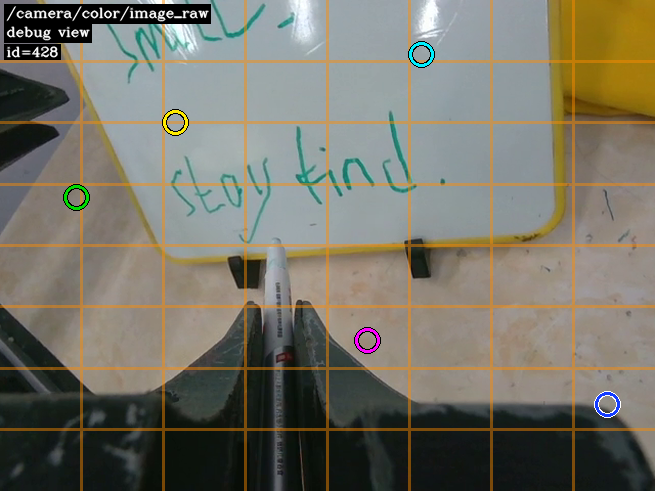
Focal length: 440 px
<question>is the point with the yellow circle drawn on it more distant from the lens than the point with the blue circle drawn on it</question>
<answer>yes</answer>
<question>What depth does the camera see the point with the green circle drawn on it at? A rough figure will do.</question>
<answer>~60 centimetres</answer>
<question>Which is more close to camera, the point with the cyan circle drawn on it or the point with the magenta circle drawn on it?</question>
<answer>the point with the cyan circle drawn on it</answer>
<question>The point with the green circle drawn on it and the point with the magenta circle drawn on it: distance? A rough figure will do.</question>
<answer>~48 centimetres</answer>
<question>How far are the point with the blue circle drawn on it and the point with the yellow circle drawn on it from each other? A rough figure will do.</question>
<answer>~36 centimetres</answer>
